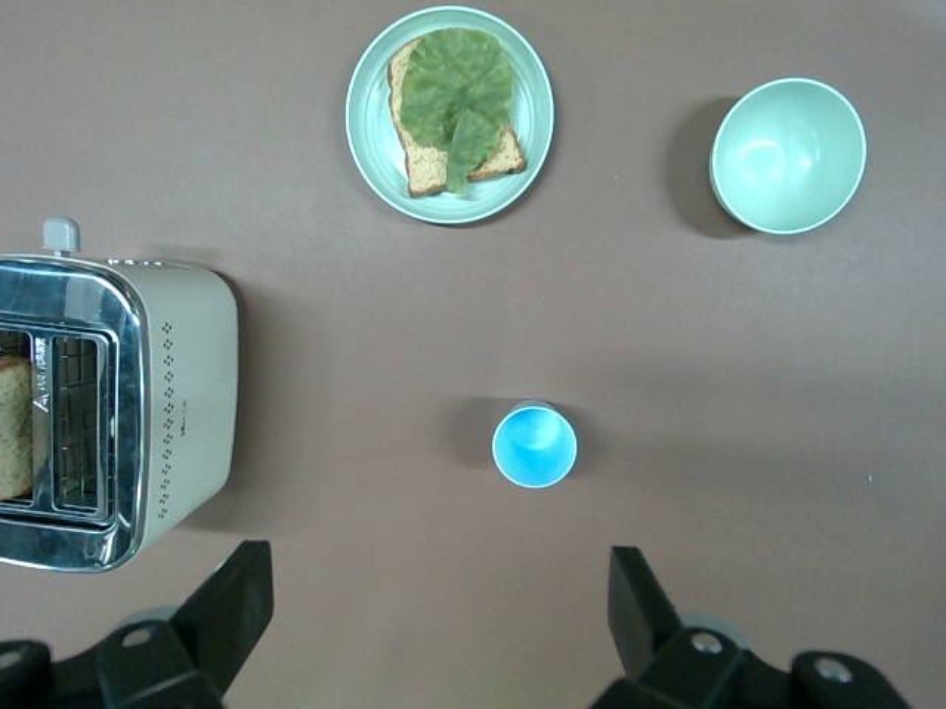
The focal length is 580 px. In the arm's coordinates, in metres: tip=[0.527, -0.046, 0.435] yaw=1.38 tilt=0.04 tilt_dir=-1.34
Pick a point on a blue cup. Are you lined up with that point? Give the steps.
Blue cup: at (534, 442)
Spot straight below the gripper: (483, 376)
Gap right in the picture ≈ 0.051 m
Gap up in the picture ≈ -0.068 m
Picture right, in the arm's axes = (cos(yaw), sin(yaw)) = (cos(1.38), sin(1.38)) = (0.190, 0.982)
Picture up, in the arm's axes = (-sin(yaw), cos(yaw)) = (-0.982, 0.190)
Move = gap right × picture right + gap up × picture up = 0.051 × (0.190, 0.982) + (-0.068) × (-0.982, 0.190) = (0.076, 0.037) m
Goal = tip + move = (0.527, -0.046) + (0.076, 0.037) = (0.603, -0.009) m
Length of the move = √(0.076² + 0.037²) = 0.085 m
Lined up (within 0.02 m)? 0.085 ≥ 0.02, so no
